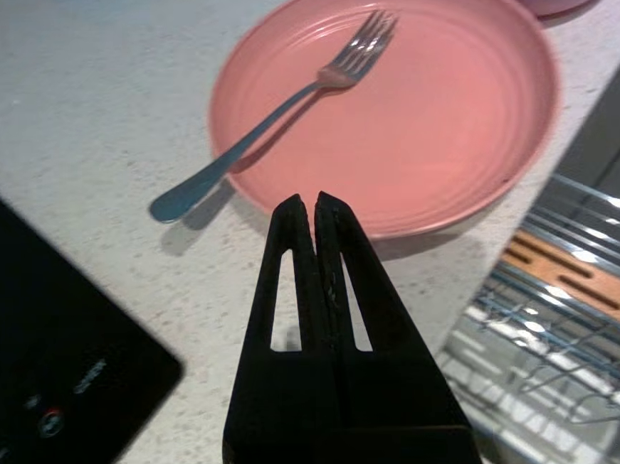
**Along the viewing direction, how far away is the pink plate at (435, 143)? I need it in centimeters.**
27.9cm from the camera.

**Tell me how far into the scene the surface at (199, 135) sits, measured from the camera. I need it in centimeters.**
The camera is 31.5cm from the surface at (199, 135).

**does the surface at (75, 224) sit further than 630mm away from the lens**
No

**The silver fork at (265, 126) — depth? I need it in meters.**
Around 0.280m.

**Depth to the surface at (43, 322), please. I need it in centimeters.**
Roughly 26.1cm.

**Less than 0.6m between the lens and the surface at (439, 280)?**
Yes

